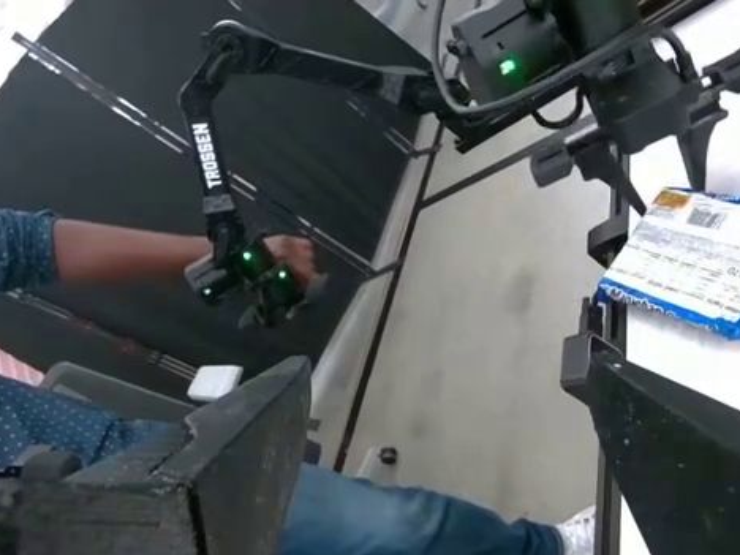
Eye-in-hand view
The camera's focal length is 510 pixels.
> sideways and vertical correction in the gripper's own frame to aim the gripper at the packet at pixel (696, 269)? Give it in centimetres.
Go 20.5cm right and 6.1cm down.
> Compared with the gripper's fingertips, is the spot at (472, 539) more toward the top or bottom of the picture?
The spot at (472, 539) is closer to the bottom edge than the gripper's fingertips.
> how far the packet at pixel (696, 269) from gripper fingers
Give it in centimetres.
I estimate 33.0cm.
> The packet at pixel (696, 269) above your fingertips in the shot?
Yes.
